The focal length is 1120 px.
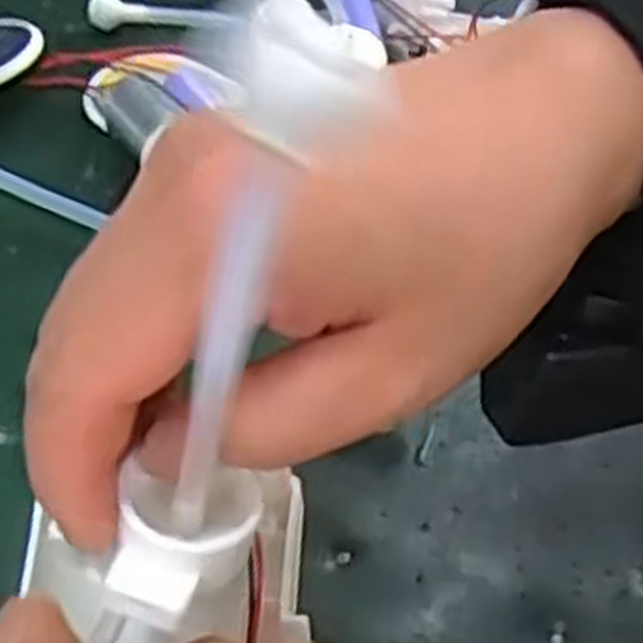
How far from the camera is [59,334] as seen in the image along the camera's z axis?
189 millimetres

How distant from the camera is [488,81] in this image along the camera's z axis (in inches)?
7.68

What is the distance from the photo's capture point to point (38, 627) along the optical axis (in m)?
0.221

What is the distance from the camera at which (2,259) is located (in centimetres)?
38.6

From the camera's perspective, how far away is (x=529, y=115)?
192mm

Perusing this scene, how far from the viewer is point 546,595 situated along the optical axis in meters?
0.284

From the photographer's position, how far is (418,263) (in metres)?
0.185

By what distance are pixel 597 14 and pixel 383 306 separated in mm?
73

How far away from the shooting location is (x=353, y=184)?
7.06 inches

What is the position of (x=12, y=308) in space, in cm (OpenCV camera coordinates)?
(-9.5, -0.4, 36.9)

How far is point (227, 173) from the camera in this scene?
18.1 centimetres

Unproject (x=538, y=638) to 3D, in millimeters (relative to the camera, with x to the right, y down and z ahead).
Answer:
(55, 80, 276)

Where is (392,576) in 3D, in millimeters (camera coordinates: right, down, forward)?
(19, 67, 293)
